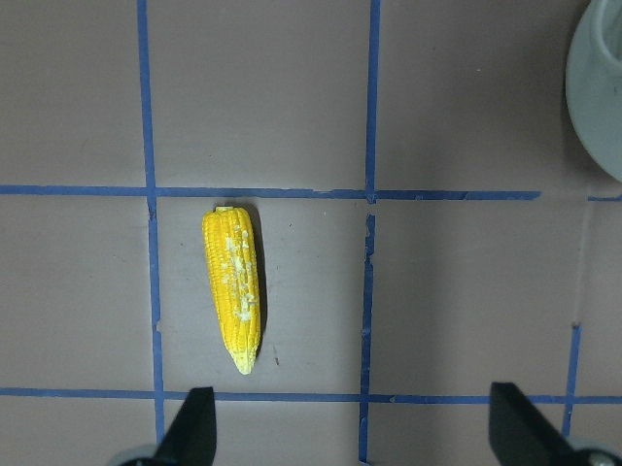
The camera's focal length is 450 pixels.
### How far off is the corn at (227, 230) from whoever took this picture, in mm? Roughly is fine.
464 mm

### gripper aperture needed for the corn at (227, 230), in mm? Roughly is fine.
49 mm

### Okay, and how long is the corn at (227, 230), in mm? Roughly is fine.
189 mm

